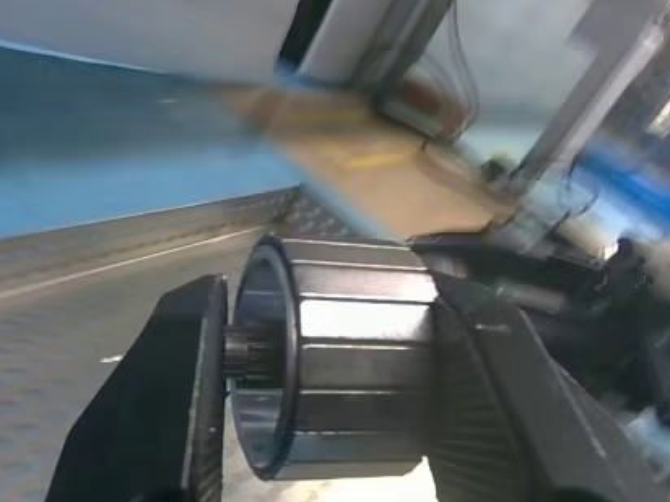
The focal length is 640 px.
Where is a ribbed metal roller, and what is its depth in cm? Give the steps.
Position in the image: (329, 338)
Edge pixels: (323, 476), (334, 240)
Size in the image = √((334 − 323)² + (476 − 240)²) = 236 px
True size ≈ 3.3 cm
Depth = focal length × true size ÷ size in the image = 640 × 3.3 ÷ 236 = 8.9 cm
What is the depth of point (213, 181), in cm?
57.1
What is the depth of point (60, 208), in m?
0.422
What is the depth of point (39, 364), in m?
0.300
